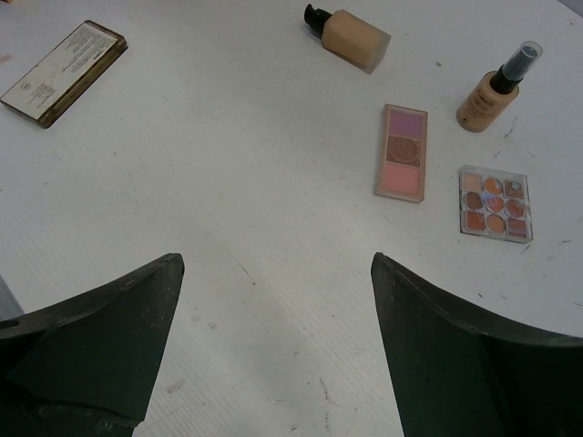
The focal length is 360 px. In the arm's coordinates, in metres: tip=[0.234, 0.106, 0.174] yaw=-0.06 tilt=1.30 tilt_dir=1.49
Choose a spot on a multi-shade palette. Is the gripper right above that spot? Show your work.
Multi-shade palette: at (495, 202)
Going straight down, the gripper lands at: (267, 320)
Gap right in the picture: about 0.218 m
Gap up in the picture: about 0.114 m
Picture right, in the arm's axes = (cos(yaw), sin(yaw)) = (cos(-0.06), sin(-0.06)) = (0.998, -0.060)
Picture up, in the arm's axes = (-sin(yaw), cos(yaw)) = (0.060, 0.998)
Move = gap right * picture right + gap up * picture up = 0.218 * (0.998, -0.060) + 0.114 * (0.060, 0.998) = (0.224, 0.101) m
New position = tip + move = (0.234, 0.106) + (0.224, 0.101) = (0.458, 0.207) m
Distance to move = sqrt(0.224^2 + 0.101^2) = 0.246 m
Lined up (within 0.02 m)? 0.246 >= 0.02, so no
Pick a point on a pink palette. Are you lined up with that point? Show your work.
Pink palette: at (402, 151)
Going straight down, the gripper lands at: (267, 320)
Gap right in the picture: about 0.129 m
Gap up in the picture: about 0.166 m
Picture right, in the arm's axes = (cos(yaw), sin(yaw)) = (cos(-0.06), sin(-0.06)) = (0.998, -0.060)
Picture up, in the arm's axes = (-sin(yaw), cos(yaw)) = (0.060, 0.998)
Move = gap right * picture right + gap up * picture up = 0.129 * (0.998, -0.060) + 0.166 * (0.060, 0.998) = (0.139, 0.158) m
New position = tip + move = (0.234, 0.106) + (0.139, 0.158) = (0.373, 0.264) m
Distance to move = sqrt(0.139^2 + 0.158^2) = 0.210 m
Lined up (within 0.02 m)? 0.210 >= 0.02, so no
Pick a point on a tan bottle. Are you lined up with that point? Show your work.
Tan bottle: at (495, 91)
Going straight down, the gripper lands at: (267, 320)
Gap right in the picture: about 0.206 m
Gap up in the picture: about 0.206 m
Picture right, in the arm's axes = (cos(yaw), sin(yaw)) = (cos(-0.06), sin(-0.06)) = (0.998, -0.060)
Picture up, in the arm's axes = (-sin(yaw), cos(yaw)) = (0.060, 0.998)
Move = gap right * picture right + gap up * picture up = 0.206 * (0.998, -0.060) + 0.206 * (0.060, 0.998) = (0.218, 0.193) m
New position = tip + move = (0.234, 0.106) + (0.218, 0.193) = (0.452, 0.299) m
Distance to move = sqrt(0.218^2 + 0.193^2) = 0.291 m
Lined up (within 0.02 m)? 0.291 >= 0.02, so no
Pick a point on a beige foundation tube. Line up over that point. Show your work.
Beige foundation tube: at (355, 39)
Going straight down, the gripper lands at: (267, 320)
Gap right in the picture: about 0.083 m
Gap up in the picture: about 0.288 m
Picture right, in the arm's axes = (cos(yaw), sin(yaw)) = (cos(-0.06), sin(-0.06)) = (0.998, -0.060)
Picture up, in the arm's axes = (-sin(yaw), cos(yaw)) = (0.060, 0.998)
Move = gap right * picture right + gap up * picture up = 0.083 * (0.998, -0.060) + 0.288 * (0.060, 0.998) = (0.100, 0.282) m
New position = tip + move = (0.234, 0.106) + (0.100, 0.282) = (0.334, 0.388) m
Distance to move = sqrt(0.100^2 + 0.282^2) = 0.299 m
Lined up before the move (within 0.02 m)? 0.299 >= 0.02, so no
